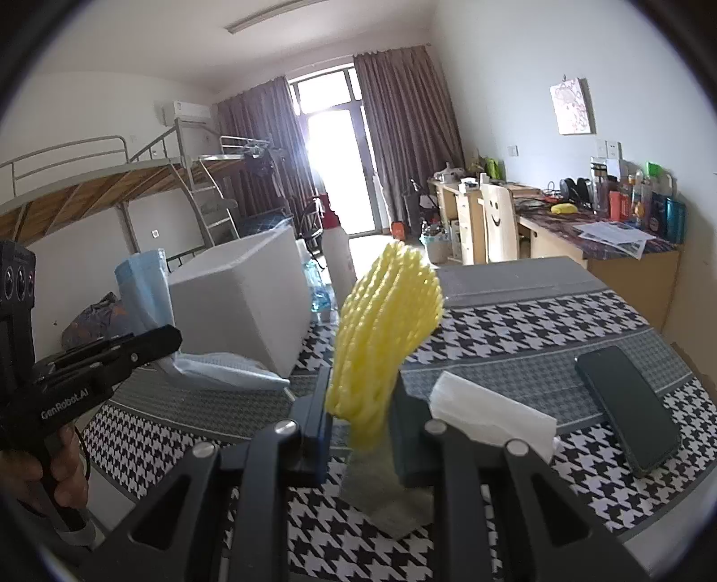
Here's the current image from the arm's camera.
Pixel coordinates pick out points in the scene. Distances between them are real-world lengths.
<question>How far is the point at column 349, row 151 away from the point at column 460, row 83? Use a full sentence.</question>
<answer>Measured point to point, the point at column 349, row 151 and the point at column 460, row 83 are 180 centimeters apart.</answer>
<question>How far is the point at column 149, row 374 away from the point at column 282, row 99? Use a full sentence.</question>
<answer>Measured point to point, the point at column 149, row 374 and the point at column 282, row 99 are 401 centimeters apart.</answer>
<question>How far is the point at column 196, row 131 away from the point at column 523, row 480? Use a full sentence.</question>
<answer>Measured point to point, the point at column 196, row 131 and the point at column 523, row 480 are 435 centimeters apart.</answer>
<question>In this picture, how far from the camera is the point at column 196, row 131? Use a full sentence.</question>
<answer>The distance from the camera to the point at column 196, row 131 comes out to 277 centimeters.</answer>
